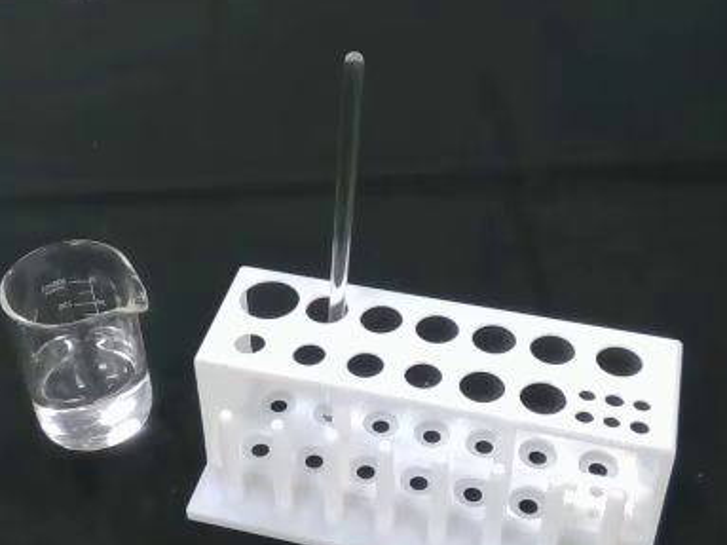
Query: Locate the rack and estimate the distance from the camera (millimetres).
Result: (443, 441), 561 mm
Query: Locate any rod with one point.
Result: (342, 183)
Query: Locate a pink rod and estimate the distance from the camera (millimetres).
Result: The camera can't see the pink rod from here.
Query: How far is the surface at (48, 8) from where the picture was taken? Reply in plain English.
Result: Around 988 mm.
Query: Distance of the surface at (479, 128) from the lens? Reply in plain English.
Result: Maybe 852 mm.
